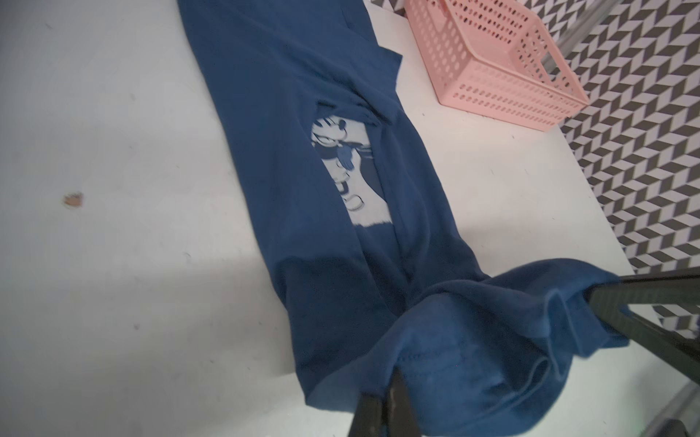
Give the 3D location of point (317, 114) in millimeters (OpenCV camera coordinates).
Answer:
(-56, -127, 289)

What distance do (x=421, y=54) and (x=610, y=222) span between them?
56.9 centimetres

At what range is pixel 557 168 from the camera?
51.9 cm

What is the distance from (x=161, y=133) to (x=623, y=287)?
1.181ft

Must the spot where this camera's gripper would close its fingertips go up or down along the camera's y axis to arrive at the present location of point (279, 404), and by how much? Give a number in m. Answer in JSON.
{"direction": "down", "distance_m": 0.070}

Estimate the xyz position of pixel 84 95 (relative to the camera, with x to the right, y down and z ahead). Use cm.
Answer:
(-23.1, -10.3, 20.1)

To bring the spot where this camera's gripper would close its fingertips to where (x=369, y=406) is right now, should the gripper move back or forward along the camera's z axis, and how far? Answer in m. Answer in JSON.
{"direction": "back", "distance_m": 0.026}

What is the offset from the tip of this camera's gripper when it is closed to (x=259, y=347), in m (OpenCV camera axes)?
(-0.081, 0.034, 0.092)

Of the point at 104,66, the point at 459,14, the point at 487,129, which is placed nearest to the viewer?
the point at 104,66

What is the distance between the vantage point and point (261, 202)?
0.724 ft

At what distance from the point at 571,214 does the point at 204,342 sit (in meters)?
0.60

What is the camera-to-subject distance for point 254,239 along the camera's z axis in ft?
0.70

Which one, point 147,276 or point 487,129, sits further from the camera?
point 487,129

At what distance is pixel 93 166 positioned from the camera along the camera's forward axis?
0.19m

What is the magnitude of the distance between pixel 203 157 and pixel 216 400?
0.18 metres

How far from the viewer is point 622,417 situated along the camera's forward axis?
0.32 m

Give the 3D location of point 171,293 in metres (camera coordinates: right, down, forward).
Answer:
(-0.141, 0.043, 0.177)

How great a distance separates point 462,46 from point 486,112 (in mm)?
136

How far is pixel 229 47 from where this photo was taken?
26.7cm

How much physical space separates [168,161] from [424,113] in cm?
34.3

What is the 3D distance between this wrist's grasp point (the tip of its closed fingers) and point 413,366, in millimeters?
21

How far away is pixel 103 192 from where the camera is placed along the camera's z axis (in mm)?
182

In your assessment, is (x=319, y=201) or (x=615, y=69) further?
(x=615, y=69)

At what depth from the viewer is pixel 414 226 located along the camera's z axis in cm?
27.4

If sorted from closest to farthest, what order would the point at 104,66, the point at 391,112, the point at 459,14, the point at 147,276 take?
the point at 147,276 → the point at 104,66 → the point at 391,112 → the point at 459,14

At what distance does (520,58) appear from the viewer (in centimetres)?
58.9

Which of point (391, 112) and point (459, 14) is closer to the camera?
point (391, 112)
